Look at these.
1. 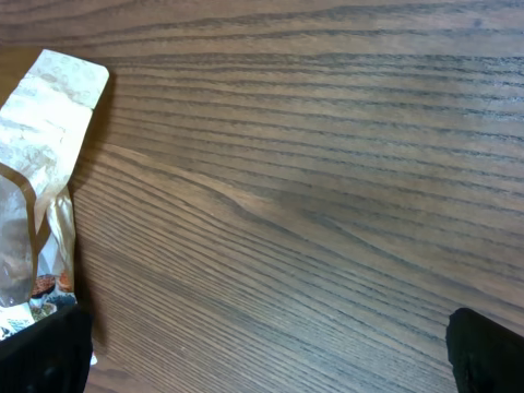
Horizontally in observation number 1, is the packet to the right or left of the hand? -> Left.
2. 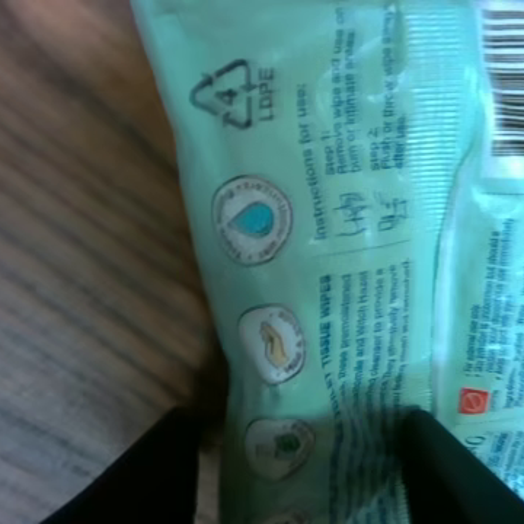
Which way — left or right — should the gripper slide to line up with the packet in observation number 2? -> Right.
